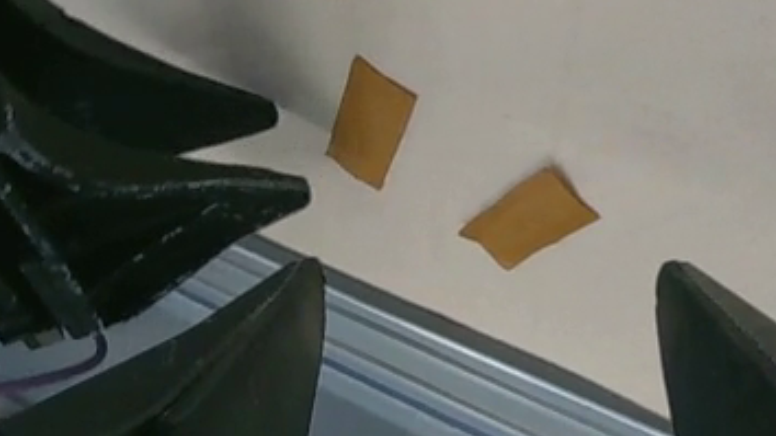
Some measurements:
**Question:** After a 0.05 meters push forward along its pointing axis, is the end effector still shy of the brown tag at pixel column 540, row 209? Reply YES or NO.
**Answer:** YES

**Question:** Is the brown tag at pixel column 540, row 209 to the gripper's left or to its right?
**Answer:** right

